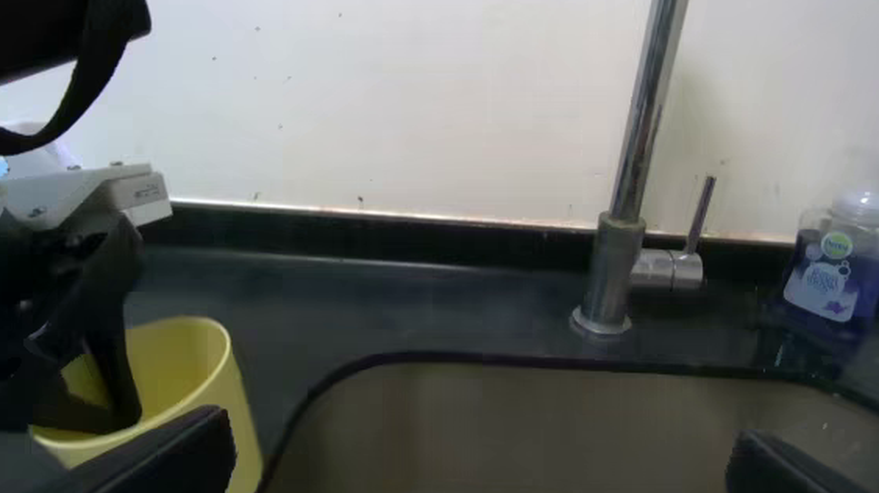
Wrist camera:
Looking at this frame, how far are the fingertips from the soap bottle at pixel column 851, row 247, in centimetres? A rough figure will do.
From the fingertips, the distance to the soap bottle at pixel column 851, row 247 comes to 45 cm.
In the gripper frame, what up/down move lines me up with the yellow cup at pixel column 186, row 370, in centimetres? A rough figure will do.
The gripper's vertical error to the yellow cup at pixel column 186, row 370, expressed in its own frame, is 9 cm down.
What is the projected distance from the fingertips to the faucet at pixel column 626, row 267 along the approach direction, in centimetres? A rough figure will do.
For the fingertips to be even with the faucet at pixel column 626, row 267, the arm must advance 28 cm.
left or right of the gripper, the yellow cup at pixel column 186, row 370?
Relative to the gripper, the yellow cup at pixel column 186, row 370 is on the left.
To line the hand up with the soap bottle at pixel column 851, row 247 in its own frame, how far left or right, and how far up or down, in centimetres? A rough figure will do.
Aligning the claw with the soap bottle at pixel column 851, row 247 in the tool frame takes 30 cm right and 11 cm down.
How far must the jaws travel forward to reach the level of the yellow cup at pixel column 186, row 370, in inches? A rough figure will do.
The approach depth from the fingertips to the yellow cup at pixel column 186, row 370 is about 5 in.
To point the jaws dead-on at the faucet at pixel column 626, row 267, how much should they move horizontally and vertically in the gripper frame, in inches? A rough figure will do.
Aligning the claw with the faucet at pixel column 626, row 267 in the gripper's frame takes 4 in right and 4 in down.
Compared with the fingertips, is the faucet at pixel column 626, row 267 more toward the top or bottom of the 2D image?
The faucet at pixel column 626, row 267 is nearer the top of the 2D image than the fingertips.
